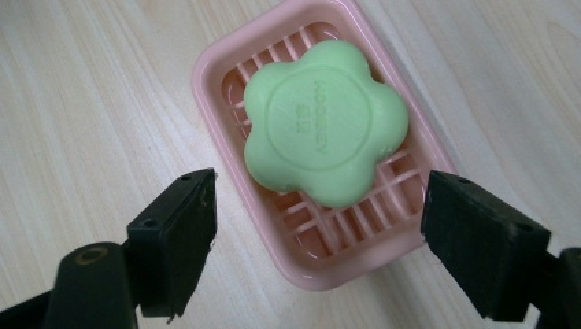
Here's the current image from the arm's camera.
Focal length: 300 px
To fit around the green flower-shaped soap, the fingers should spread 2.4 inches.
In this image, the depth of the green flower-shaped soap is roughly 4.2 inches.
